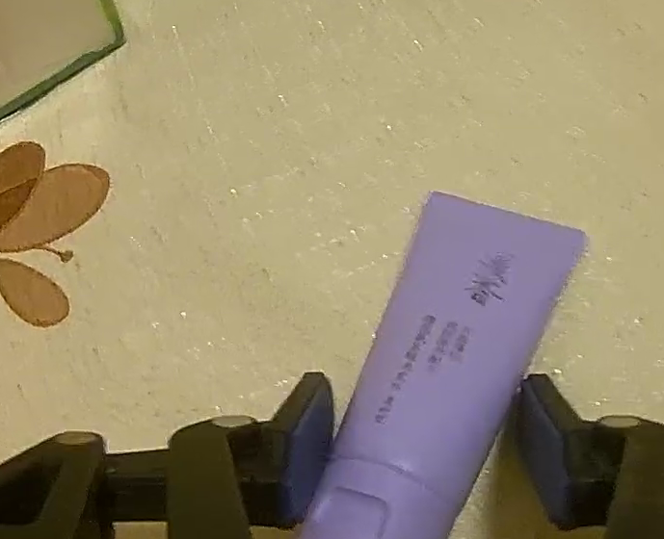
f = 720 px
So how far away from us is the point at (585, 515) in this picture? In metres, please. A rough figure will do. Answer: Approx. 0.10 m
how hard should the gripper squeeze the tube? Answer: gently, so nothing squirts out
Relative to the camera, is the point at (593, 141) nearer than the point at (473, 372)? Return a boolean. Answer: False
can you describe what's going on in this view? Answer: a purple squeeze tube sits between the two dark jaws of a gripper. below it is a pale yellowish surface with a brown flower or butterfly-like design on the left. something with a green edge pokes into the top left corner.
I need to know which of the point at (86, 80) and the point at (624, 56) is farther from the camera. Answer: The point at (86, 80)
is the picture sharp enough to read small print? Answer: no, it's a bit soft and grainy, so the small lettering is smeared.
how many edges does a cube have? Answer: twelve
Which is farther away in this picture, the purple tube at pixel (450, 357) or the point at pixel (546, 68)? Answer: The point at pixel (546, 68)
